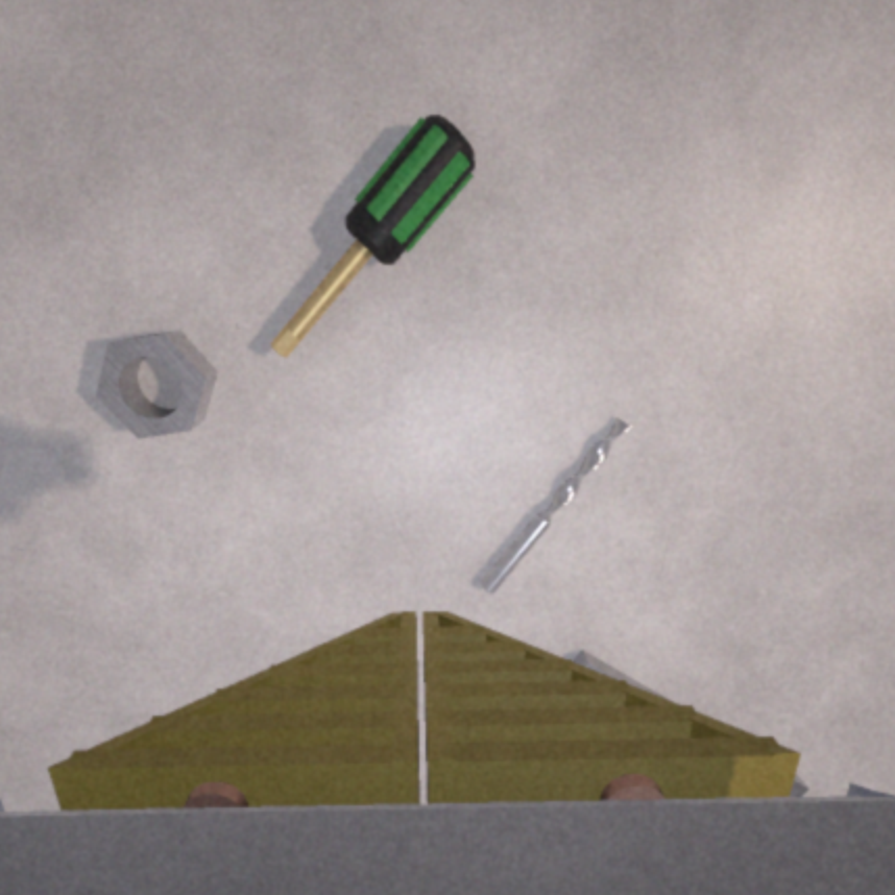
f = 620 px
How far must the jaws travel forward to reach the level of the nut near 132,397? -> Projected onto the approach axis, the distance from the fingertips to the nut near 132,397 comes to 16.8cm.
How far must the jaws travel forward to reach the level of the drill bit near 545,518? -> Projected onto the approach axis, the distance from the fingertips to the drill bit near 545,518 comes to 17.9cm.
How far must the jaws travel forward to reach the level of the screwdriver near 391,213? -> Projected onto the approach axis, the distance from the fingertips to the screwdriver near 391,213 comes to 16.1cm.
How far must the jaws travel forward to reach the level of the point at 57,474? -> Projected onto the approach axis, the distance from the fingertips to the point at 57,474 comes to 17.6cm.
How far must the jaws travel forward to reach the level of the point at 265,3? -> Projected onto the approach axis, the distance from the fingertips to the point at 265,3 comes to 18.7cm.
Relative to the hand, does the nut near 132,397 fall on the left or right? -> To line up with the nut near 132,397, the gripper must shift left.
